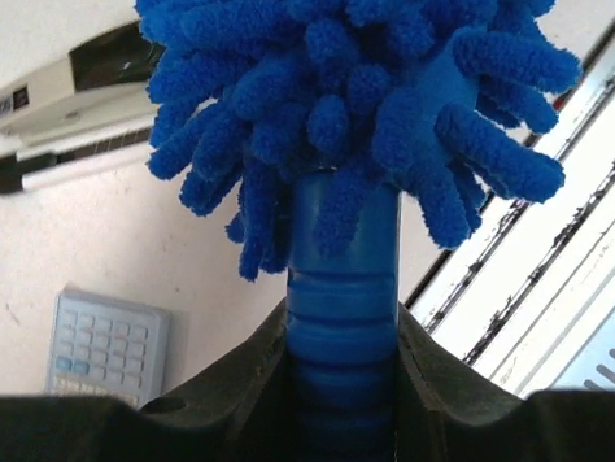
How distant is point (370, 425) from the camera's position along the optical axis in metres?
0.10

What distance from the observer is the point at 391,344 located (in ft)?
0.35

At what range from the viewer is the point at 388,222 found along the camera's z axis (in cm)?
10.6

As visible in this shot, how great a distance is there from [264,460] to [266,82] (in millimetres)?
63

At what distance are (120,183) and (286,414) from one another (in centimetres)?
28.8

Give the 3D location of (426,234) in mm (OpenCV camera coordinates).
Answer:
(71, 2, 299)

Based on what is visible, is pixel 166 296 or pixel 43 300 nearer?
pixel 166 296

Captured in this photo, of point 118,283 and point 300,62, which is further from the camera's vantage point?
point 118,283

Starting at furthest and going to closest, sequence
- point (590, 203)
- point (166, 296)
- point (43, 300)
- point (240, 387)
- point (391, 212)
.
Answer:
point (43, 300), point (166, 296), point (590, 203), point (391, 212), point (240, 387)

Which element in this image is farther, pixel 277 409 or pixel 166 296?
pixel 166 296

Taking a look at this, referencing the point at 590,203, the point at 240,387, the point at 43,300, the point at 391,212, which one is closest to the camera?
the point at 240,387

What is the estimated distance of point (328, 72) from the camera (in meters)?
0.09

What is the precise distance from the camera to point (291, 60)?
0.09 meters

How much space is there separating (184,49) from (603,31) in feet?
0.88

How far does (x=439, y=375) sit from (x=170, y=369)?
0.939 ft

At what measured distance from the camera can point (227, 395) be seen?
80mm

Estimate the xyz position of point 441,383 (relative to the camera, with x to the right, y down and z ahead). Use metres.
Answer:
(0.023, 0.026, 0.083)

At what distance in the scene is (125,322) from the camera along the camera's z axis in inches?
13.17

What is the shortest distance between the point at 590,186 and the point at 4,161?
1.239 ft

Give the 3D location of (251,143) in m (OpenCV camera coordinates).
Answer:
(-0.010, -0.016, 0.098)

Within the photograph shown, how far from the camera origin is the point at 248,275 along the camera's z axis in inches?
4.34

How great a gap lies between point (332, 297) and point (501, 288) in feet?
0.69

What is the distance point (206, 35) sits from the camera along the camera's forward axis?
0.310 ft
